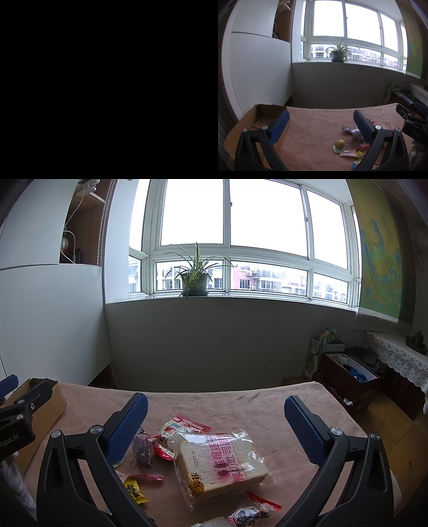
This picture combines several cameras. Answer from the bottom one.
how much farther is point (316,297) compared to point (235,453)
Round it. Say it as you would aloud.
One hundred thirty-two centimetres
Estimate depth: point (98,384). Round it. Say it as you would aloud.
Seventy-one centimetres
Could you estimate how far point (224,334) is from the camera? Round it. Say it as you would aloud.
Seventy-eight centimetres
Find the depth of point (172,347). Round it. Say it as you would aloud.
Seventy-nine centimetres
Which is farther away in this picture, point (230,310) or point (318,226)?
Point (318,226)
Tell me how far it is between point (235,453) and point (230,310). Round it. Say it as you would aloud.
Sixty-five centimetres
